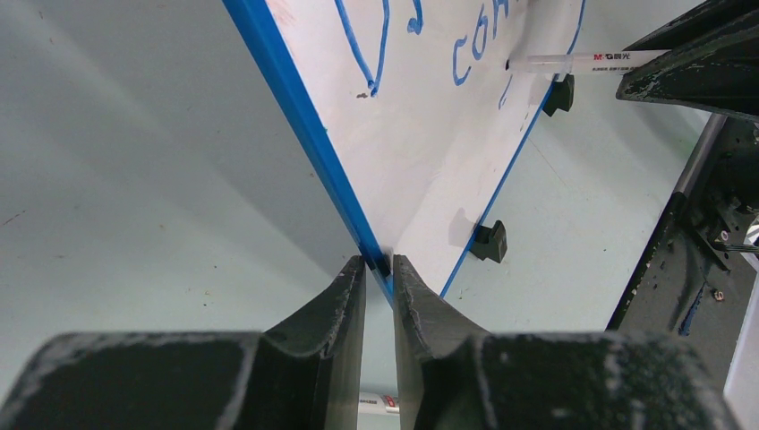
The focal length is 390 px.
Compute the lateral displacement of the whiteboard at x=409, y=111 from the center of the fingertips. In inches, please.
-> 0.4 inches right
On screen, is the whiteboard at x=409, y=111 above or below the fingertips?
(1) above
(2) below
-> 1
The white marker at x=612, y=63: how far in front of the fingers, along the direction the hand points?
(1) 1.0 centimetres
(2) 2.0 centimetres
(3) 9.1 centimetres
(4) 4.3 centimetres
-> 3
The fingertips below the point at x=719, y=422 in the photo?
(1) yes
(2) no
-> 2
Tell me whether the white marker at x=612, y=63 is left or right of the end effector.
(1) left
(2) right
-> 2
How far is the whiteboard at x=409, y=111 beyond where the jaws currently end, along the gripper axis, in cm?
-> 2.9 centimetres
